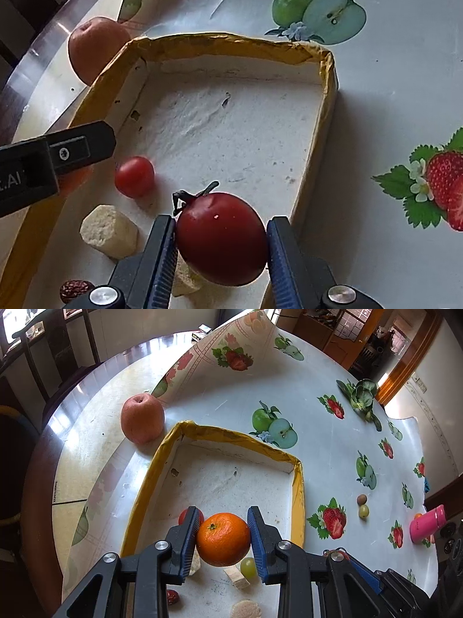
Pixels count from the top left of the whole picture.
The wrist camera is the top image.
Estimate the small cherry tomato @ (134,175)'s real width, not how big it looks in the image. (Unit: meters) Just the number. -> 0.032
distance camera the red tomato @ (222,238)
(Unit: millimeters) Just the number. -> 108
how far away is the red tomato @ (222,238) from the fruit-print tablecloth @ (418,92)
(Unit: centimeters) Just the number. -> 20.9
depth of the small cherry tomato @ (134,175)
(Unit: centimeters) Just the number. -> 26.4
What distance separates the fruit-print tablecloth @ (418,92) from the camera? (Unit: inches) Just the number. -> 9.6
